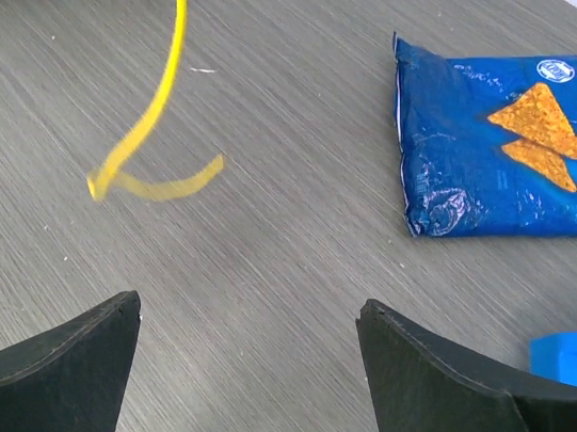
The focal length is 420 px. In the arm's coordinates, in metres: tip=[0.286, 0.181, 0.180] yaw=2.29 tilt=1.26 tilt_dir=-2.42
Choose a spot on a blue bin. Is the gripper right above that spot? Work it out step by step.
Blue bin: at (562, 356)
Spot straight below the gripper: (254, 367)
Gap right in the image ≈ 0.184 m
Gap up in the image ≈ -0.001 m
Image right, in the arm's axes = (cos(yaw), sin(yaw)) = (cos(2.29), sin(2.29)) = (-0.659, 0.752)
Image up, in the arm's axes = (-sin(yaw), cos(yaw)) = (-0.752, -0.659)
Move = gap right · image right + gap up · image up = 0.184 · (-0.659, 0.752) + (-0.001) · (-0.752, -0.659) = (-0.121, 0.139) m
Target = tip + move = (0.286, 0.181) + (-0.121, 0.139) = (0.165, 0.320) m
Distance to move = √((-0.121)² + 0.139²) = 0.184 m
Lined up (within 0.02 m)? 0.184 ≥ 0.02, so no
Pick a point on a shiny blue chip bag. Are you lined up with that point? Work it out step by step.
Shiny blue chip bag: at (495, 132)
Spot straight below the gripper: (254, 367)
Gap right in the image ≈ 0.190 m
Gap up in the image ≈ 0.176 m
Image right, in the arm's axes = (cos(yaw), sin(yaw)) = (cos(2.29), sin(2.29)) = (-0.659, 0.752)
Image up, in the arm's axes = (-sin(yaw), cos(yaw)) = (-0.752, -0.659)
Move = gap right · image right + gap up · image up = 0.190 · (-0.659, 0.752) + 0.176 · (-0.752, -0.659) = (-0.258, 0.027) m
Target = tip + move = (0.286, 0.181) + (-0.258, 0.027) = (0.028, 0.208) m
Distance to move = √((-0.258)² + 0.027²) = 0.259 m
Lined up (within 0.02 m)? 0.259 ≥ 0.02, so no
